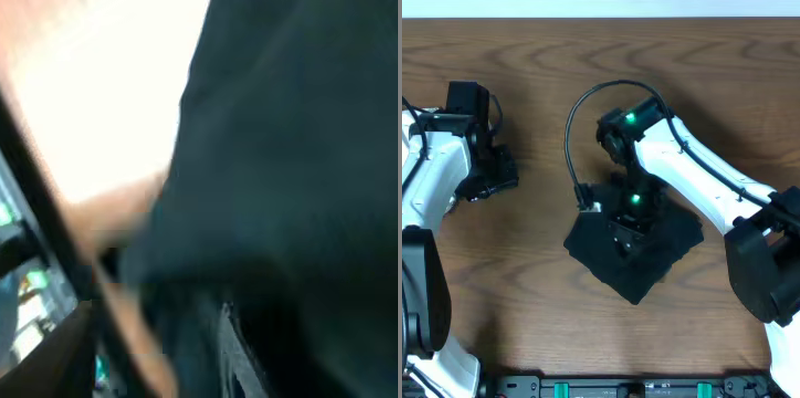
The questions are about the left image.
Need to know: does aligning with the black shirt @ (361, 166) require a leftward move of the jaws? (yes/no)
No
What's the forward offset of the black shirt @ (361, 166) from the fingertips along the tool axis, in cm? Just the number.
3.3
How far up or down in the gripper frame must the TCP shift to be aligned with the black shirt @ (361, 166), in cm? Just the number. Positive means down.
-3.4
